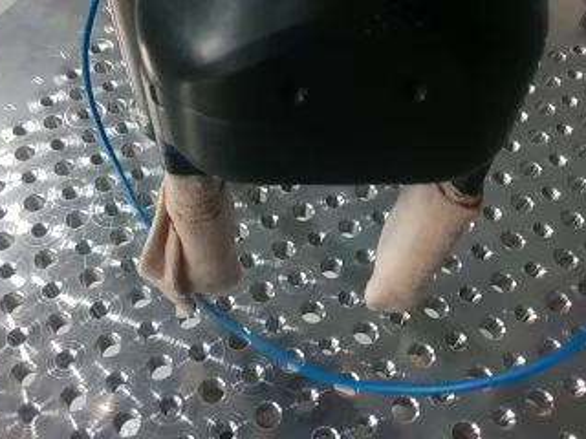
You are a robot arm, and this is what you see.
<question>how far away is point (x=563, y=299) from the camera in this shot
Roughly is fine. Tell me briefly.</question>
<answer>Maybe 21cm.</answer>
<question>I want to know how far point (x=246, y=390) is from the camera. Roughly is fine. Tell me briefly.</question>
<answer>18cm or so.</answer>
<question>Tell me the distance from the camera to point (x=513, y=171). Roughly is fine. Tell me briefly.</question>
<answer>Roughly 24cm.</answer>
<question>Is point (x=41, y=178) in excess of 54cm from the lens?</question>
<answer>Nope</answer>
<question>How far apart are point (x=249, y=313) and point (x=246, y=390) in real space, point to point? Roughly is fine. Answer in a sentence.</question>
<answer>The distance is about 3cm.</answer>
